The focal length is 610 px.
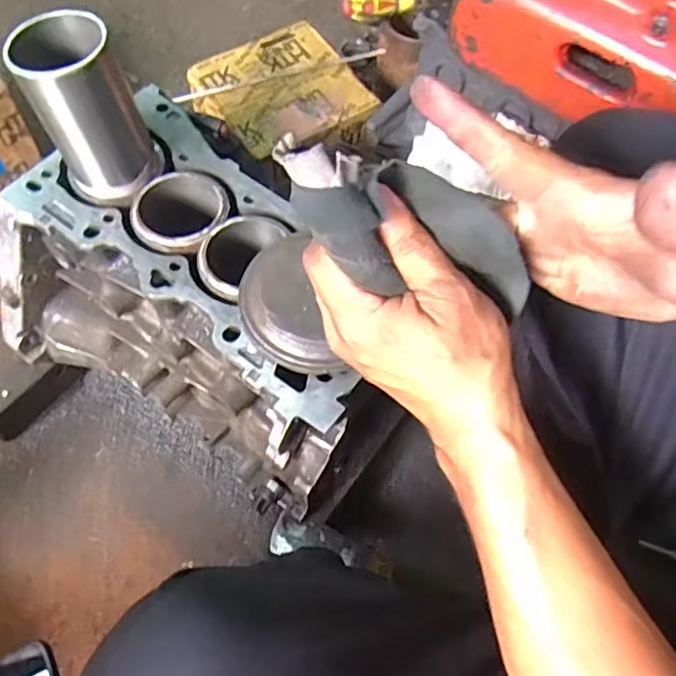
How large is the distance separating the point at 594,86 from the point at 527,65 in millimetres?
73

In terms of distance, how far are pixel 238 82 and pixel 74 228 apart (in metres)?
0.35

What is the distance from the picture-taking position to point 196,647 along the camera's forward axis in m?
0.26

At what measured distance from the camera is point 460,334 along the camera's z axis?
0.899ft

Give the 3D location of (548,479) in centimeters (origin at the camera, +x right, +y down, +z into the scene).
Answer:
(9.8, 6.6, 28.3)

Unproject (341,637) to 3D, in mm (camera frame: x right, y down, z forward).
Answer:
(2, 136, 277)

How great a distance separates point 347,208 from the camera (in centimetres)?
25.5

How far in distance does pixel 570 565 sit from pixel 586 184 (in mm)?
167

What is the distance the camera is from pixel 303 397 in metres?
0.47

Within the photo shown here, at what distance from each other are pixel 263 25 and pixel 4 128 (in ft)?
1.73

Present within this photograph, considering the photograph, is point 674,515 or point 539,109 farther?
point 539,109

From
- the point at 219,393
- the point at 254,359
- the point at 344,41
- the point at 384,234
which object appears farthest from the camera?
the point at 344,41

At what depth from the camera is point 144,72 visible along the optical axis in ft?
3.34

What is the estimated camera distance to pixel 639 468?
1.237 ft

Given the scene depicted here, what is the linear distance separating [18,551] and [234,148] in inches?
19.43

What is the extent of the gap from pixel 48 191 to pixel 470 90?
1.581 feet

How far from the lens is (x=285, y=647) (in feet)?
0.87

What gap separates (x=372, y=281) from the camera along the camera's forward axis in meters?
0.27

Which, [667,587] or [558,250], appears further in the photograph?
[667,587]

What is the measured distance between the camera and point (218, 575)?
29.8 centimetres

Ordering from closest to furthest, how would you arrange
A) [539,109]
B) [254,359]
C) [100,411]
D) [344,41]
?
[254,359] → [539,109] → [100,411] → [344,41]

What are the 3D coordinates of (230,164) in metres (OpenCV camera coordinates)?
(-0.102, -0.164, 0.575)
